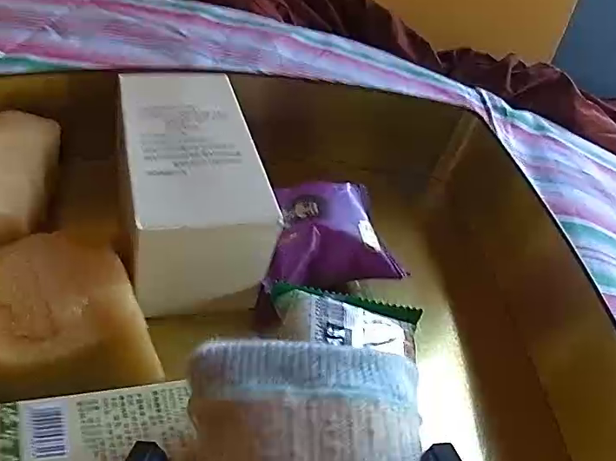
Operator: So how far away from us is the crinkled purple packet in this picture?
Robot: 8.2 inches
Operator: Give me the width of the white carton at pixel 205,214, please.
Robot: 2.0 inches
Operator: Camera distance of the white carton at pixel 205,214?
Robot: 6.7 inches
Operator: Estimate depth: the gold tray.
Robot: 8.7 inches
